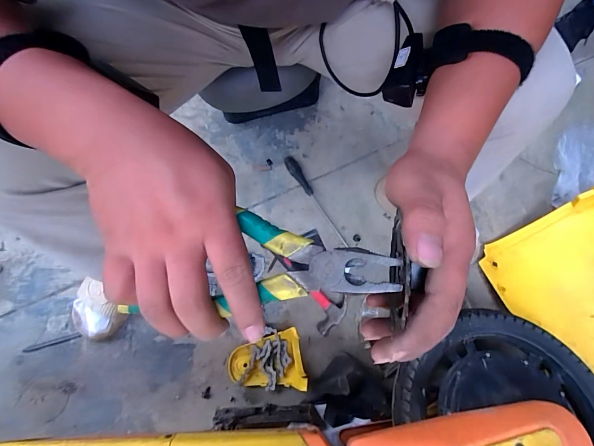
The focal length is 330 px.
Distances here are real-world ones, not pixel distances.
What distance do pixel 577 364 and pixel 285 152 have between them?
0.75 m

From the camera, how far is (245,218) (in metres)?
0.23

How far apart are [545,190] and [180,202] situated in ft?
3.12

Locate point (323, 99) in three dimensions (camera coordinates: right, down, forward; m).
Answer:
(0.077, -0.350, 0.885)

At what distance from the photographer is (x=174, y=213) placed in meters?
0.21

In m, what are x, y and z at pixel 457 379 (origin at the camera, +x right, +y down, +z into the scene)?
(0.287, 0.275, 0.587)

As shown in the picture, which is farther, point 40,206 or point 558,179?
point 558,179

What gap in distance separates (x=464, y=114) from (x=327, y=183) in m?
0.59

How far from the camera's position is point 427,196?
18.5 cm

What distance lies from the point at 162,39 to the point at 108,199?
279mm

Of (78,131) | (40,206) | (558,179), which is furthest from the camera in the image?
(558,179)

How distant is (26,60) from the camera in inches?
8.09

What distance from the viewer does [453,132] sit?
0.23 m

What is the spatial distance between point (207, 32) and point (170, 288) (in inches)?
14.37

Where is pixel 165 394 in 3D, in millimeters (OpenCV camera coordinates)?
(-266, 344, 710)

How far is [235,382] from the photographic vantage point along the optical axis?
2.321ft

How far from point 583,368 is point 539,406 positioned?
200 mm

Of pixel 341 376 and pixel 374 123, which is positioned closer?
pixel 341 376

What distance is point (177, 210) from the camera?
20.6 centimetres

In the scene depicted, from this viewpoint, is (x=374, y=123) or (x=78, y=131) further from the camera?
(x=374, y=123)

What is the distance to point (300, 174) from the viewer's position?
2.643 ft

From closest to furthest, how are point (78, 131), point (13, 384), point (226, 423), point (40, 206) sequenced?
point (78, 131) < point (40, 206) < point (226, 423) < point (13, 384)

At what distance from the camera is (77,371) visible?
73.1cm
